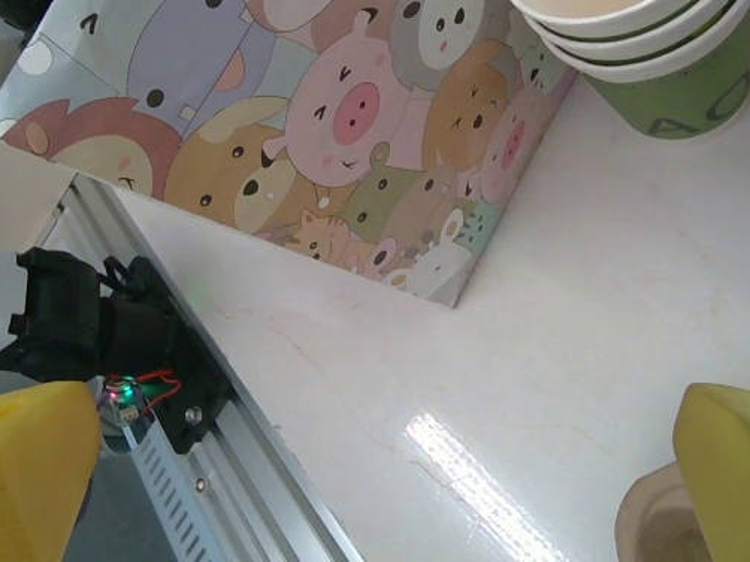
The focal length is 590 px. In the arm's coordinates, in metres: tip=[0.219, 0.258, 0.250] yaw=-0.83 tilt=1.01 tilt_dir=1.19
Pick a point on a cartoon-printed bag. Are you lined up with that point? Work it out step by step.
Cartoon-printed bag: pixel (283, 50)
Where the gripper would land, going straight down: (669, 438)
Gap right in the image ≈ -0.068 m
Gap up in the image ≈ 0.122 m
Image right, in the arm's axes = (cos(yaw), sin(yaw)) = (cos(-0.83), sin(-0.83)) = (0.675, -0.738)
Image up, in the arm's axes = (-sin(yaw), cos(yaw)) = (0.738, 0.675)
Move = gap right * image right + gap up * image up = -0.068 * (0.675, -0.738) + 0.122 * (0.738, 0.675) = (0.044, 0.133) m
Target = tip + move = (0.219, 0.258) + (0.044, 0.133) = (0.263, 0.391) m
Length of the move = sqrt(0.044^2 + 0.133^2) = 0.140 m
Lined up (within 0.02 m)? 0.140 >= 0.02, so no
